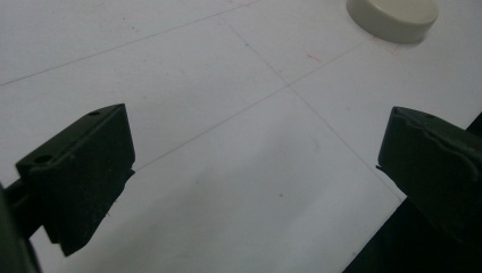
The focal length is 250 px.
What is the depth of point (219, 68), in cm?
18.2
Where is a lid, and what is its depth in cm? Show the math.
Location: (393, 18)
Opposite edges: (355, 22), (434, 22)
Size in pixels = 434 - 355 = 79 px
Actual size ≈ 7.1 cm
Depth = focal length × actual size / size in pixels = 250 × 7.1 / 79 = 22.5 cm
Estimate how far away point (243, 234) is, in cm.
12.7
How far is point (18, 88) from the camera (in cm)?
14.8
